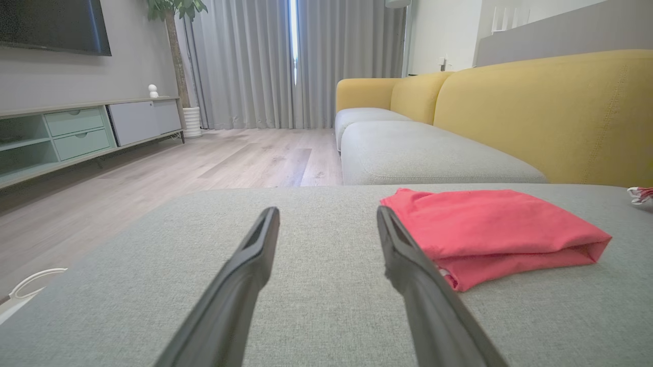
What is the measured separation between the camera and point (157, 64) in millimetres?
2716

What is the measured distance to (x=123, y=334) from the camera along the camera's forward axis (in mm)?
199

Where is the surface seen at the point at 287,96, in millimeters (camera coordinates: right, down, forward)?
(-549, -1404, 3536)

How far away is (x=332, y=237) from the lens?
12.31 inches

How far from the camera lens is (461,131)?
4.126 feet

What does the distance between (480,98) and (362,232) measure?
1128 millimetres

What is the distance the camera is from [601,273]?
24.3 centimetres

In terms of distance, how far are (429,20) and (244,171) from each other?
2338 mm

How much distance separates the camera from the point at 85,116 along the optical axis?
158.6 centimetres

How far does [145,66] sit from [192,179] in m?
1.848

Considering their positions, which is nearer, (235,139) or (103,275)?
(103,275)

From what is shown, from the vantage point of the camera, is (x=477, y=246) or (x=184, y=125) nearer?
(x=477, y=246)

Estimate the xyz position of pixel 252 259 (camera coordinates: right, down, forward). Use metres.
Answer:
(-0.022, 0.020, 0.074)

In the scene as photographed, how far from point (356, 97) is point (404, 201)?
2.618m

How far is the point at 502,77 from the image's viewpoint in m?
0.976

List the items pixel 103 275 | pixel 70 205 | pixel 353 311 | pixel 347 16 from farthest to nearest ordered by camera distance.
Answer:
pixel 347 16, pixel 70 205, pixel 103 275, pixel 353 311

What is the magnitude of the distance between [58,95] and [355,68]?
3.062 m

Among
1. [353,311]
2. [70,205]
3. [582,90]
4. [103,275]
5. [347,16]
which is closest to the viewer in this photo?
[353,311]

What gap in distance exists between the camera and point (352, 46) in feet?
10.785

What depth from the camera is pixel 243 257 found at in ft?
0.241

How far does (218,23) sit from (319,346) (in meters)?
4.097

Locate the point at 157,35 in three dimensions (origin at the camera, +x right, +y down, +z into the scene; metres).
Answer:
(-1.906, -1.796, 2.705)

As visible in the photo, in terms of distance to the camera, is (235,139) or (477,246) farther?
(235,139)
